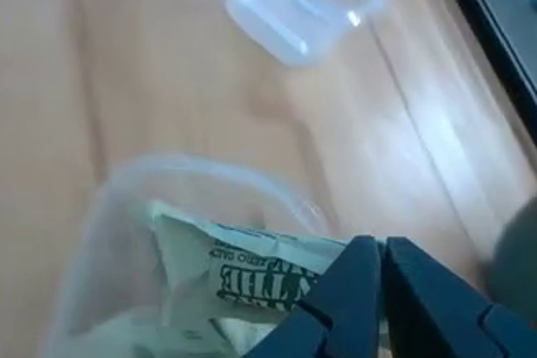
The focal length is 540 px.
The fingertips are 13cm off the table.
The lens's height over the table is 21cm.
